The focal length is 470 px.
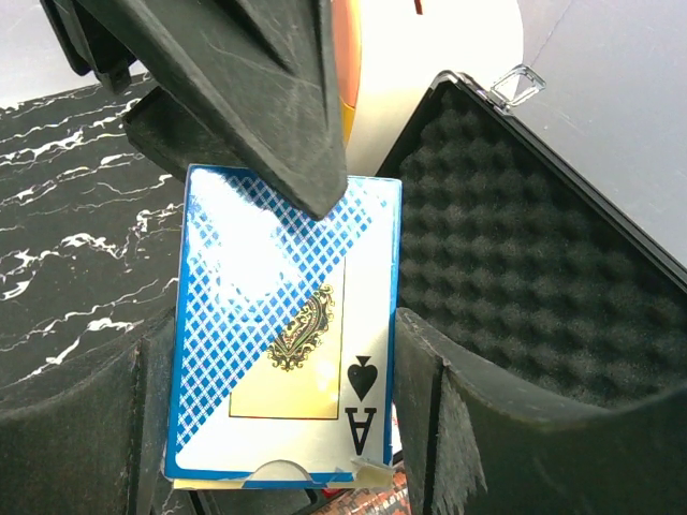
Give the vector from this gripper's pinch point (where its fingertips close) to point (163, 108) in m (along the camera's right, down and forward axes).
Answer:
(-0.045, -0.072, 0.014)

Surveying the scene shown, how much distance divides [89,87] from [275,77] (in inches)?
24.75

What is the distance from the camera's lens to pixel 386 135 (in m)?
0.432

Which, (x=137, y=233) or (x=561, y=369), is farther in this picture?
(x=137, y=233)

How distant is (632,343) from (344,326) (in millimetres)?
235

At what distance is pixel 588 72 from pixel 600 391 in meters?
0.393

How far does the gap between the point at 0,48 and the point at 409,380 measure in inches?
27.15

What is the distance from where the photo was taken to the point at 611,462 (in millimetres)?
46

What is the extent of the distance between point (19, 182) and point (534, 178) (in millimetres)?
516

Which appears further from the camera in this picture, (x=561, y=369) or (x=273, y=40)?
(x=561, y=369)

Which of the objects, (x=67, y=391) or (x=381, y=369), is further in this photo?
(x=381, y=369)

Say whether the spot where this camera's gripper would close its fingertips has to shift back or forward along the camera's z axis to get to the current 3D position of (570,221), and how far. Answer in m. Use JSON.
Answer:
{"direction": "forward", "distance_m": 0.159}

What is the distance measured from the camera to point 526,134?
0.321m

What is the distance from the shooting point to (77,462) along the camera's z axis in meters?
0.071

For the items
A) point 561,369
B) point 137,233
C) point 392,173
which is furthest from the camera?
point 137,233

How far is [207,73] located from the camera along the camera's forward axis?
0.099 m

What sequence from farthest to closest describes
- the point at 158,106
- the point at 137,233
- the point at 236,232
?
the point at 137,233 → the point at 158,106 → the point at 236,232

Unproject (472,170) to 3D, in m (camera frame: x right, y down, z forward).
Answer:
(0.096, -0.065, 0.355)

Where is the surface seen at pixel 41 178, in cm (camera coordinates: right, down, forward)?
(-34.1, -8.9, 50.0)

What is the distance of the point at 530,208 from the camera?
1.072ft

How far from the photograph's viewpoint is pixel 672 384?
27.8 centimetres

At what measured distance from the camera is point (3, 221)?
0.457 m

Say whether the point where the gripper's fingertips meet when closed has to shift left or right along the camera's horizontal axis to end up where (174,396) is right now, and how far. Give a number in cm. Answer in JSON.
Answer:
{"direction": "left", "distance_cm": 2.8}

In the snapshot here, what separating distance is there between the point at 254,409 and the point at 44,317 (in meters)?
0.374

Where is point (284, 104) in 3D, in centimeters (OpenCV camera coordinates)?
(-1.4, -3.6, 10.9)

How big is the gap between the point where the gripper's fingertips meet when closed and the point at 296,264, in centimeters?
2.3

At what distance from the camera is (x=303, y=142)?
0.363 ft
